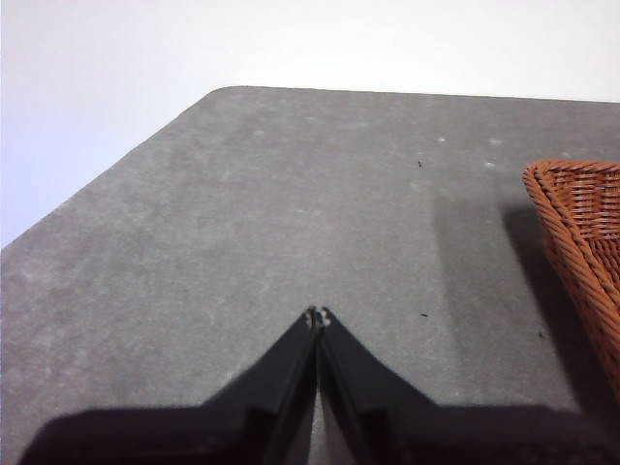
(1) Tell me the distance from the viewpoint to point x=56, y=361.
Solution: 27.0 centimeters
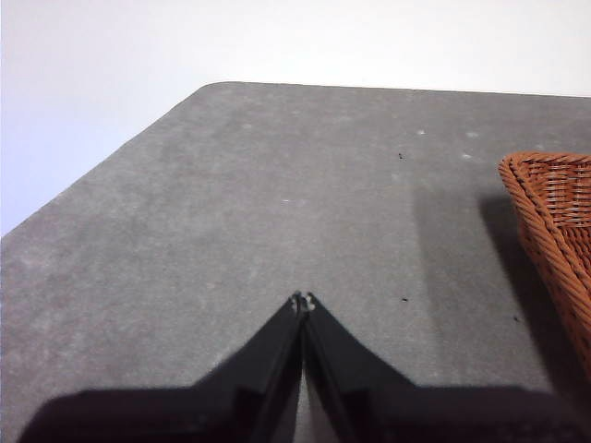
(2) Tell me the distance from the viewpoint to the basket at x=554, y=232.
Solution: 25.8 centimeters
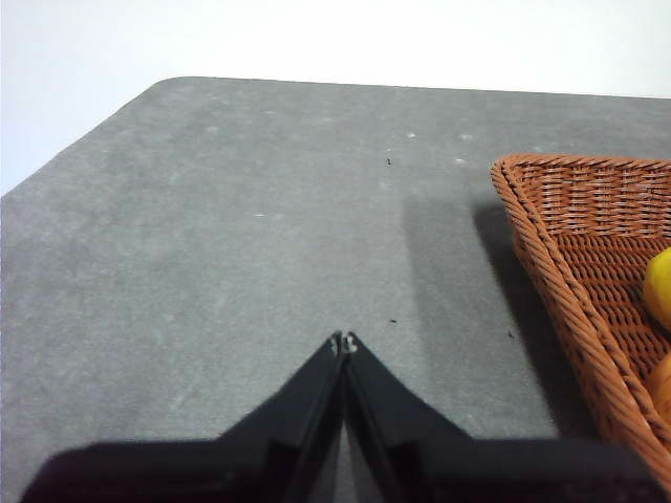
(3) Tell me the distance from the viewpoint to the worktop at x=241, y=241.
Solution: 37.6 centimeters
